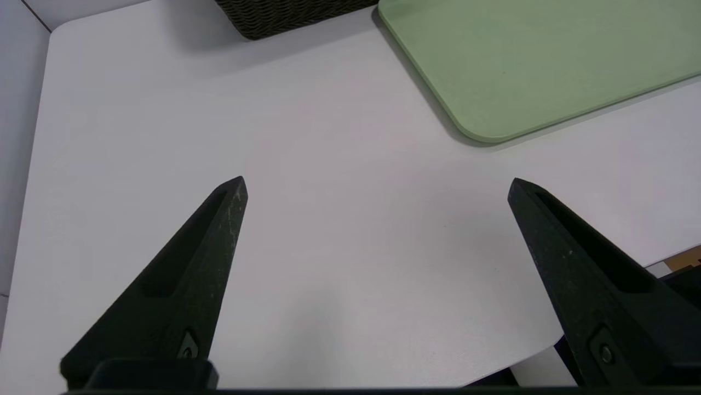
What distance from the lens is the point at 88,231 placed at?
1.068ft

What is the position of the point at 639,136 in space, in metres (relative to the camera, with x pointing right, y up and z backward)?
(0.271, 0.059, -0.327)

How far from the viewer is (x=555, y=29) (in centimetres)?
40.8

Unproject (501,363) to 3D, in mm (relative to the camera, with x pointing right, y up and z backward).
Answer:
(105, -113, -243)

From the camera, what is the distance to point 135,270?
30.2 centimetres

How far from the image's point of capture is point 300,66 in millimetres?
417

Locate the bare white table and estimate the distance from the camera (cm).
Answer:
[328,219], 31.1 cm

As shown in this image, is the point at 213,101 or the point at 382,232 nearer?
the point at 382,232

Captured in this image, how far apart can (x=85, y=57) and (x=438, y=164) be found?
18.87 inches

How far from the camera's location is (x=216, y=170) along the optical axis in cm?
34.9

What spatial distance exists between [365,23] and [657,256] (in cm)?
38.9

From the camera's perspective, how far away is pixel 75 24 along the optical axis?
50.3 cm

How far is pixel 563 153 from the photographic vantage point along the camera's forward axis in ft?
1.064

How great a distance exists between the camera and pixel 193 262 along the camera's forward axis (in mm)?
84

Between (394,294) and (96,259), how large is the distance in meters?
0.263

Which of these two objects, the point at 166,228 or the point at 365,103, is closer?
the point at 166,228

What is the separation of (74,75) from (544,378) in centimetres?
59.5
